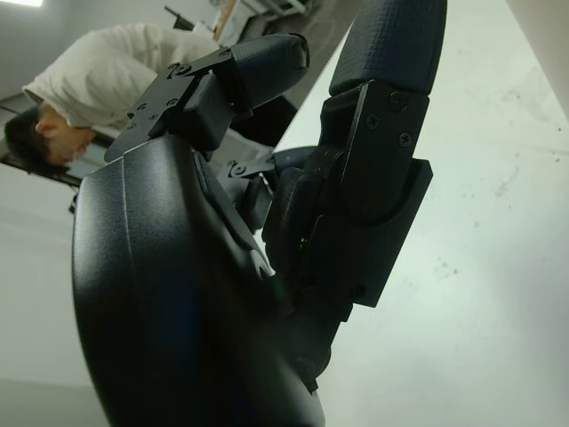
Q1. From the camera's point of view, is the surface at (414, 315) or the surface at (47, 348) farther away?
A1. surface at (47, 348)

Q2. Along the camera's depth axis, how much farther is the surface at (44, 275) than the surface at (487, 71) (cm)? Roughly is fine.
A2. 115

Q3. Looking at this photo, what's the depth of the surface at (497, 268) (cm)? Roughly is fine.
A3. 17

